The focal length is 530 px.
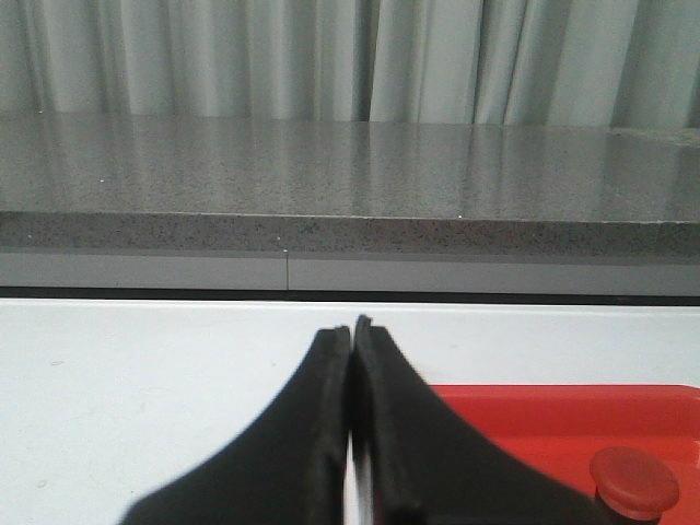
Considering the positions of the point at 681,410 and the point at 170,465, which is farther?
the point at 681,410

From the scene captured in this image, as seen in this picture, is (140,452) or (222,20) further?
(222,20)

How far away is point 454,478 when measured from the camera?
0.065m

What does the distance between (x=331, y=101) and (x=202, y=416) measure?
2.781 ft

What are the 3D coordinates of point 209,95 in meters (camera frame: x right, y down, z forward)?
(-0.289, -0.291, 1.099)

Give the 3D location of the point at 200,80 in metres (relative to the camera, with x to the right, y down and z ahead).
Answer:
(-0.306, -0.321, 1.097)

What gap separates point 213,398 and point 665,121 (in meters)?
1.150

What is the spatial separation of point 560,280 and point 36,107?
3.631 ft

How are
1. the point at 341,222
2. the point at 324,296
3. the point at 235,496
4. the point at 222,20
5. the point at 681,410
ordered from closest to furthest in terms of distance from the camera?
1. the point at 235,496
2. the point at 681,410
3. the point at 341,222
4. the point at 324,296
5. the point at 222,20

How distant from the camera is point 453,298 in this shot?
588 mm

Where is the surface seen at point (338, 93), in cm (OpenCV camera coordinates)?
(-2.6, -30.1, 111.6)

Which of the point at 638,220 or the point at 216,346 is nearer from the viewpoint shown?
the point at 216,346

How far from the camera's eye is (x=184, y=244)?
0.545m

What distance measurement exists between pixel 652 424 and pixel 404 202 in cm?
30.7

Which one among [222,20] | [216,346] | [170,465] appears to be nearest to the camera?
[170,465]

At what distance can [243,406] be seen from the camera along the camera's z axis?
41.2cm

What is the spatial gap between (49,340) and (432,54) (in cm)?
87.4

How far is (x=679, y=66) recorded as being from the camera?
1.127m

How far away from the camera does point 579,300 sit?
0.585 metres

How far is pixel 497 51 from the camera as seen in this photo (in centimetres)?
108.1

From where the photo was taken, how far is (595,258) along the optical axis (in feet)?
1.847

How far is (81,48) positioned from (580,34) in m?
1.017

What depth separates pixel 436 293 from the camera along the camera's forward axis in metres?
0.585
